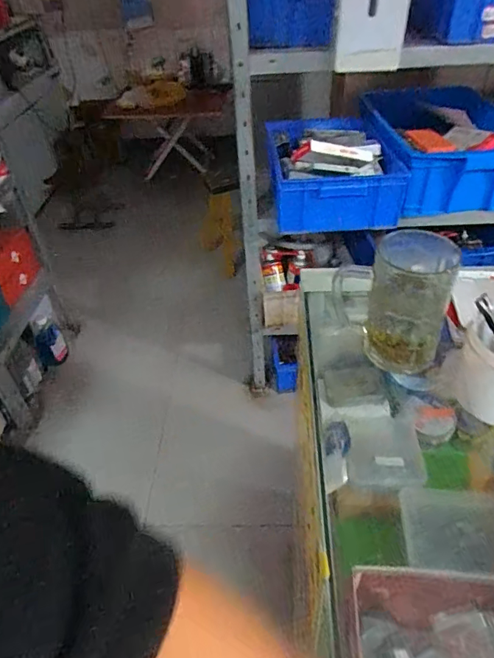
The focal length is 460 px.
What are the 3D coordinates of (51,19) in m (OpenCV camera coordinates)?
(-0.904, -1.433, 1.995)

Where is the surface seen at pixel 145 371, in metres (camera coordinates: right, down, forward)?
(-0.407, 0.165, 1.857)

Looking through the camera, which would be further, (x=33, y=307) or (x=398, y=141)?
(x=33, y=307)

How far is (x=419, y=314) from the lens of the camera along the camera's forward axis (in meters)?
0.477

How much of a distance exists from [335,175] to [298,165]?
0.103 meters

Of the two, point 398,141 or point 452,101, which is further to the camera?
point 452,101

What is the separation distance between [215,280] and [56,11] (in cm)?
144.4

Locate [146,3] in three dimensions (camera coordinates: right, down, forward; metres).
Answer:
(-0.431, -1.397, 1.839)

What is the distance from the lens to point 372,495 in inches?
25.05

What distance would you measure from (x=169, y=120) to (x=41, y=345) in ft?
5.481

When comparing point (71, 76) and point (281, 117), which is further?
point (71, 76)

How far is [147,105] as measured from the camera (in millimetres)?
2535

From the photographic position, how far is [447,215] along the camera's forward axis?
1113mm

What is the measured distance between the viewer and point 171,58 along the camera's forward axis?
8.255ft

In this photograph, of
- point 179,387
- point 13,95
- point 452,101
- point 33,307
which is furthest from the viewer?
point 13,95

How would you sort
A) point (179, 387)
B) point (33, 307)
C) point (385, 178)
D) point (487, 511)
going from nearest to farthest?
point (487, 511), point (385, 178), point (33, 307), point (179, 387)

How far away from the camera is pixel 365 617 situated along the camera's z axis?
578 mm

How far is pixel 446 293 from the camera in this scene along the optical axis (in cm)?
45.9

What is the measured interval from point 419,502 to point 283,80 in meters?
0.866

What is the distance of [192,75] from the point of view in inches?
96.63

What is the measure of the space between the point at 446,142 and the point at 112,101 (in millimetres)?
2069

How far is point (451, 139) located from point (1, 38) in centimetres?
199.9

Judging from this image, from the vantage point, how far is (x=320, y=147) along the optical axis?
1010 mm
